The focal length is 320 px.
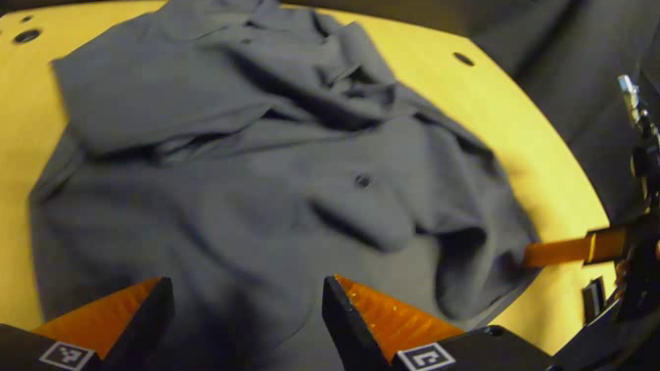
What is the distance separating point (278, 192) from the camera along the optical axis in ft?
0.693

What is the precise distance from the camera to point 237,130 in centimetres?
23.7

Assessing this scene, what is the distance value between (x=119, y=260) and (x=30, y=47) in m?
0.414

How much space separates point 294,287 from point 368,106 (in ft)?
0.581

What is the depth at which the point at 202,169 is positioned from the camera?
225mm

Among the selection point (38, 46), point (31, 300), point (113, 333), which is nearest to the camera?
point (113, 333)

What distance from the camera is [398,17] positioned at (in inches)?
22.45

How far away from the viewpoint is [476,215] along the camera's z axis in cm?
25.4

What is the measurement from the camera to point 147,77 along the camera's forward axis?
21.4 cm

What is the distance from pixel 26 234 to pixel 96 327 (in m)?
0.172

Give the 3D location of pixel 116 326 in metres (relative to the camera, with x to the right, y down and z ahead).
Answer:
(-0.067, 0.059, 0.079)

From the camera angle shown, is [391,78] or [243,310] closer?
[243,310]

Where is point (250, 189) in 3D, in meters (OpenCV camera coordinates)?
(-0.054, 0.004, 0.211)

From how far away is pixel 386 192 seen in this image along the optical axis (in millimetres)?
258

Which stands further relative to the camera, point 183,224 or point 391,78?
point 391,78

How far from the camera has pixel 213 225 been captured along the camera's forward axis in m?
0.202

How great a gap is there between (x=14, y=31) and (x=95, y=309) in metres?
0.580
